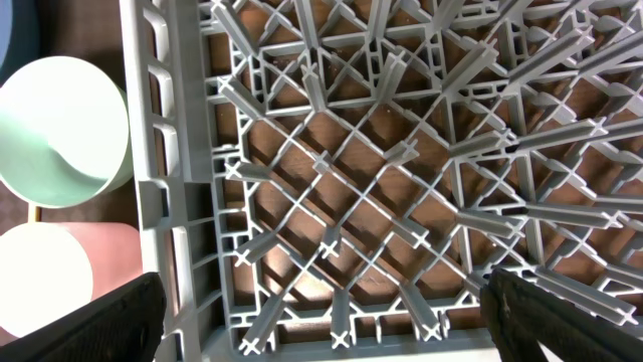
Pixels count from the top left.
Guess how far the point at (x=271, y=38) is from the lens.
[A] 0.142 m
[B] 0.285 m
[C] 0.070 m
B
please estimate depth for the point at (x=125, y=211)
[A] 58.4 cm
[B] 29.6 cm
B
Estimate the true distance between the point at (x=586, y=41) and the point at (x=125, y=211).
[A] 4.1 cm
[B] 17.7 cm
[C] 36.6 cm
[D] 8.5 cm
C
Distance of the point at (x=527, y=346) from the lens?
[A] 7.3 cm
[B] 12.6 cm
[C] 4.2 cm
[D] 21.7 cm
A
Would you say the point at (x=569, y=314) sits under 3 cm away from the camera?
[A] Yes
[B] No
B
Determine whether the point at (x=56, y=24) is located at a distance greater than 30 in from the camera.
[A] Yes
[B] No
B
